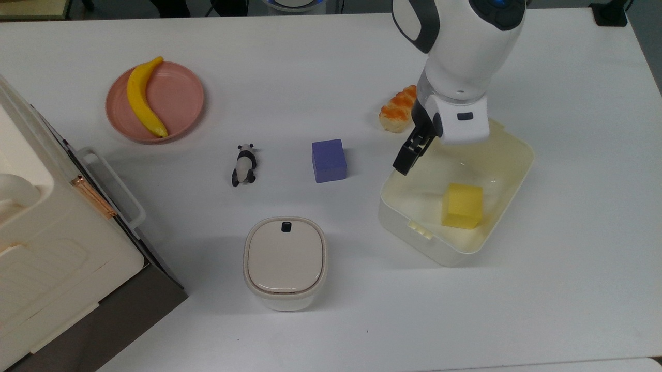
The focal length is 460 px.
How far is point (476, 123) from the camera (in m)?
0.61
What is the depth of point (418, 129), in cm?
69.6
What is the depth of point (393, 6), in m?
0.60
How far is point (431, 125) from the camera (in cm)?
67.1
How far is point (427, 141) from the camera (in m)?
0.72
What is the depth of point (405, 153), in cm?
70.3
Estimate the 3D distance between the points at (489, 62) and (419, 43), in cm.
9.3
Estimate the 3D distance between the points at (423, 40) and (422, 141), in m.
0.18
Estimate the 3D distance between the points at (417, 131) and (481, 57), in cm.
19.4
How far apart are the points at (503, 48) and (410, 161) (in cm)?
23.7
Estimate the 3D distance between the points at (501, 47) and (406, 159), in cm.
24.1
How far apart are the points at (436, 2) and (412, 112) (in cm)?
18.9
